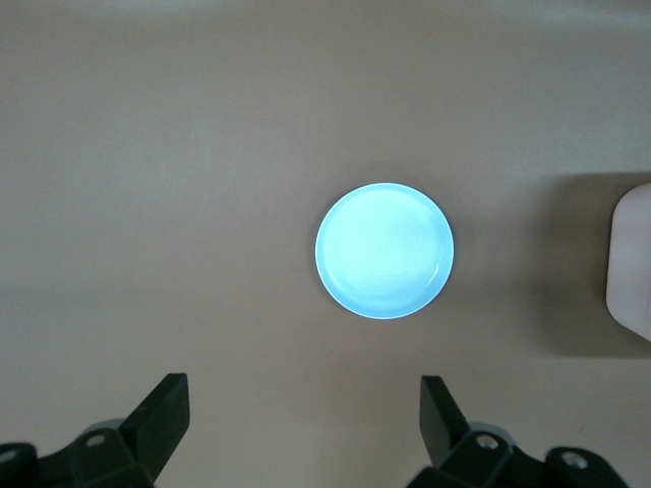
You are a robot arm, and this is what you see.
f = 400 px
Input: Need depth of the blue plate at x=385, y=251 from the camera. Report lengths in centimetres. Answer in a sentence.
Output: The blue plate at x=385, y=251 sits about 54.0 centimetres away.
Input: Quick check: width of the blue plate at x=385, y=251 (centimetres)? Answer in a sentence.
Output: It's about 18.5 centimetres across.
Input: In three-dimensional space, how far apart are the blue plate at x=385, y=251 and the box at x=631, y=265 (centimetres)? Tell me briefly.
Output: 29.6 centimetres or so.
